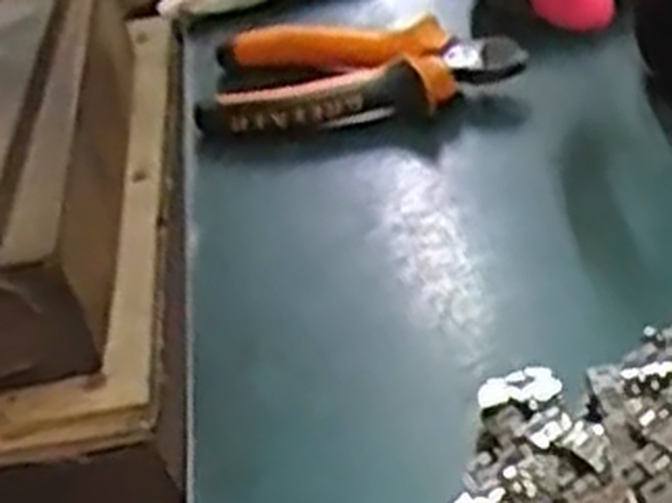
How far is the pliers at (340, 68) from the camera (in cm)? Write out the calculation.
Opposite edges: (203, 101), (524, 70)
Actual span across the line of sight ≈ 15.3 cm
Apparent span = sqrt((524 - 203)^2 + (101 - 70)^2) = 322 px
Focal length ≈ 1270 px
Distance = focal length * actual span / apparent span = 1270 * 15.3 / 322 = 60.3 cm
